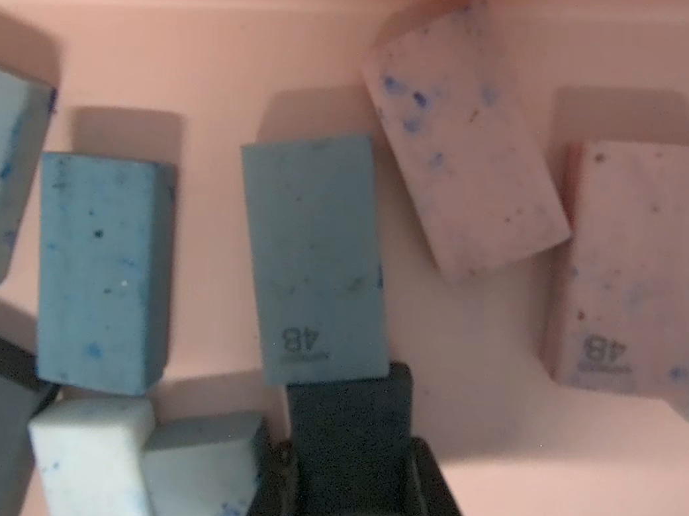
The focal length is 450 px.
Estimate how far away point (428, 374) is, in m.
0.098
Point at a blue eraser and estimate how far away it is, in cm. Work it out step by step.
Position in the image: (104, 198)
Opposite edges: (101, 390), (108, 158)
Apparent size = sqrt((108 - 101)^2 + (390 - 158)^2) = 232 px
True size: about 4.4 cm
Distance = focal length * true size / apparent size = 450 * 4.4 / 232 = 8.5 cm
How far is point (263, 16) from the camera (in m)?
0.091
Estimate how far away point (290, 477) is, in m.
0.081
